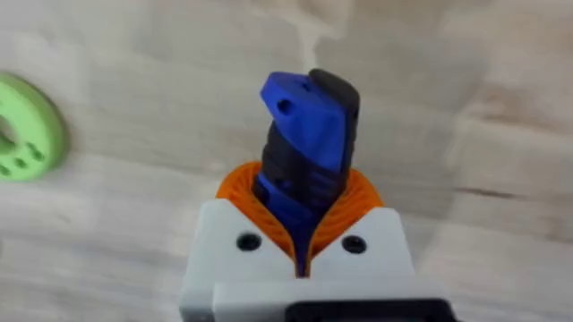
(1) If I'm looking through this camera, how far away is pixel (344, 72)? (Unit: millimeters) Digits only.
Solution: 248
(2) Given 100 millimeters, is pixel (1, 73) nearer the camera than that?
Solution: No.
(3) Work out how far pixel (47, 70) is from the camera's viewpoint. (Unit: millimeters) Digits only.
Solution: 261
